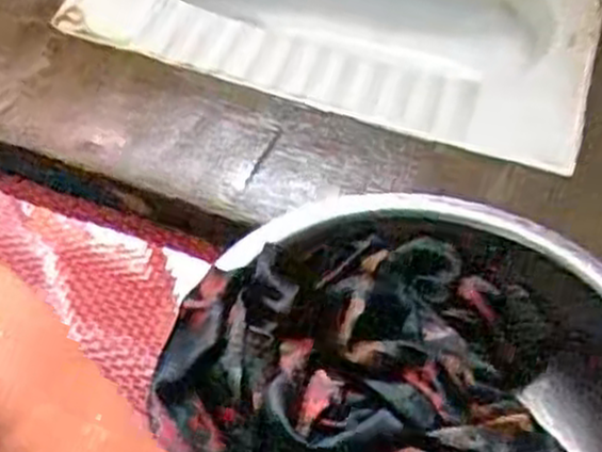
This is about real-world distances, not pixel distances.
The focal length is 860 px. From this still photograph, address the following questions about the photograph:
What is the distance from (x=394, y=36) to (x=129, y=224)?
397 mm

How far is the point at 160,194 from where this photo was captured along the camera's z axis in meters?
0.690

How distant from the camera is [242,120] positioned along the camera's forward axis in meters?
0.731

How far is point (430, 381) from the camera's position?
491 mm

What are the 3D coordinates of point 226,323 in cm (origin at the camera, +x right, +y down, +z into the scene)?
(-4.5, 5.9, 51.3)

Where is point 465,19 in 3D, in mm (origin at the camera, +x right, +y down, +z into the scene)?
(181, -229, 963)

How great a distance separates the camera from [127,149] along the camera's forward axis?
707mm

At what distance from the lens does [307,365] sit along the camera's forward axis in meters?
0.492

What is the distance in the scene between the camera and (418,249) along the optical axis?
1.960ft

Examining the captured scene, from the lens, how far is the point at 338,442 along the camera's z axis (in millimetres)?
458

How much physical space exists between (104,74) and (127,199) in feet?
0.409

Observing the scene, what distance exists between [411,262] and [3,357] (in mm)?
371

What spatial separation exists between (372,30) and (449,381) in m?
0.551

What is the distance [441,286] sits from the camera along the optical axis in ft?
1.920

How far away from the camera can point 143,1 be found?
0.863 m

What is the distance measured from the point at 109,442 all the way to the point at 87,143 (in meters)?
0.475

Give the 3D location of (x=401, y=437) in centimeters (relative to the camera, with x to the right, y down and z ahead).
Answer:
(5.5, 11.6, 46.9)

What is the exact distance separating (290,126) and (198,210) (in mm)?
112
